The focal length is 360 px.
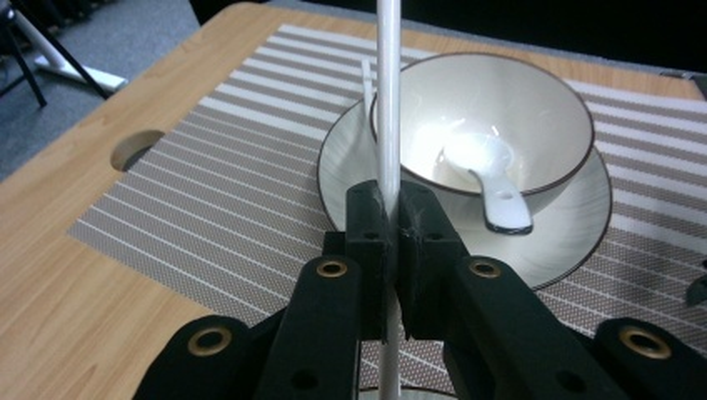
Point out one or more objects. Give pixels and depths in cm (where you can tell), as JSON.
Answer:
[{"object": "white chopstick", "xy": [387, 100]}, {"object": "bowl", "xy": [491, 117], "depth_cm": 23.2}, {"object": "saucer", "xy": [576, 225], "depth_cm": 21.2}]

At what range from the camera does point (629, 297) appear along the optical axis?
20.4 cm

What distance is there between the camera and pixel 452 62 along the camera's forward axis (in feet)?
0.748

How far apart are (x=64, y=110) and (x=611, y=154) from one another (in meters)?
1.683

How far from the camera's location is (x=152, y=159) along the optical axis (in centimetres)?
29.7

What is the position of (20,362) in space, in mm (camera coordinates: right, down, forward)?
(-191, 93, 207)

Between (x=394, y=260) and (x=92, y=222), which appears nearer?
(x=394, y=260)

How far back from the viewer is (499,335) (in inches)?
2.19

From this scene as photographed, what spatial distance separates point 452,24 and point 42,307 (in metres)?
1.270

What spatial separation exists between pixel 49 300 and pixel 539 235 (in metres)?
0.310

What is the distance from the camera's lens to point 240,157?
0.291 meters

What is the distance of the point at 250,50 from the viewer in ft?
1.258

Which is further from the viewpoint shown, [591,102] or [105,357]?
[591,102]

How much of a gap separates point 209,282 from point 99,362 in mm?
71

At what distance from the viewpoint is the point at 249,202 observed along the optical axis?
0.863 feet

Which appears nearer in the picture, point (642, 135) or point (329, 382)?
point (329, 382)

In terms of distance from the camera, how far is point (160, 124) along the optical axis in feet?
1.059

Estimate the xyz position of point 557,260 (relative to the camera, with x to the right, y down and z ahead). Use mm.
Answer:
(111, 33, 197)
